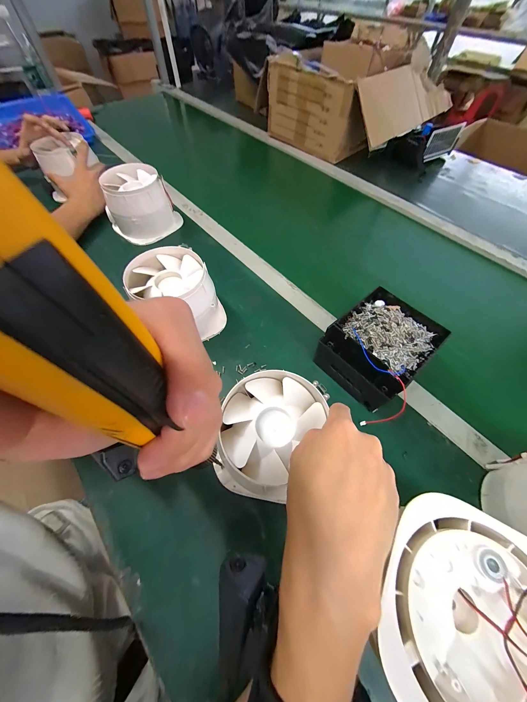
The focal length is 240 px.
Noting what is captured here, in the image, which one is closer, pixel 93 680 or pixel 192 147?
pixel 93 680

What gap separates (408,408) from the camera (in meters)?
0.342

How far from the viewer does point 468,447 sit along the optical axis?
0.310 m

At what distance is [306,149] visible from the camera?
2.386 feet

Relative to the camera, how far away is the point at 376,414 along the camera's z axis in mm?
333

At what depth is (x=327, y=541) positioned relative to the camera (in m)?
0.128

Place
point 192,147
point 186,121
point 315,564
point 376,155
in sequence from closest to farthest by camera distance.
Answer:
point 315,564 → point 376,155 → point 186,121 → point 192,147

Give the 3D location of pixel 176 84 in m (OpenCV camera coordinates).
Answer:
(-0.412, -1.263, 1.114)

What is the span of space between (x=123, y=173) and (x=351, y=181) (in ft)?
2.028

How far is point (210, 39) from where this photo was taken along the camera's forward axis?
1015 millimetres

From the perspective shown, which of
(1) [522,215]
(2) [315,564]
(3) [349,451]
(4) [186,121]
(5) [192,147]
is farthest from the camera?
(5) [192,147]

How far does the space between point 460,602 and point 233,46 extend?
4.640ft

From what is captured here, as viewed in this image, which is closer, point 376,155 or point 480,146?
point 376,155

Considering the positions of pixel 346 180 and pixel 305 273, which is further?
pixel 305 273

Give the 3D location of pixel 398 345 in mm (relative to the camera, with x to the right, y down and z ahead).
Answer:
(180, -7, 314)

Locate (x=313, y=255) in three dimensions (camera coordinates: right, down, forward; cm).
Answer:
(20.3, -38.7, 95.3)

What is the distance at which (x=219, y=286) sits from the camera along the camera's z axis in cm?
47.0

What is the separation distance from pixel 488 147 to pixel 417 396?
1.455m

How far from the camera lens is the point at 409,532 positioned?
0.190m

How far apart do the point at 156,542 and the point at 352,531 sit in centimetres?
24.2

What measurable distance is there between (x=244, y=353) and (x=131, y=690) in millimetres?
460

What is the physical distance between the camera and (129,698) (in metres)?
0.297

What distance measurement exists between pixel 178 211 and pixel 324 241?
552 millimetres
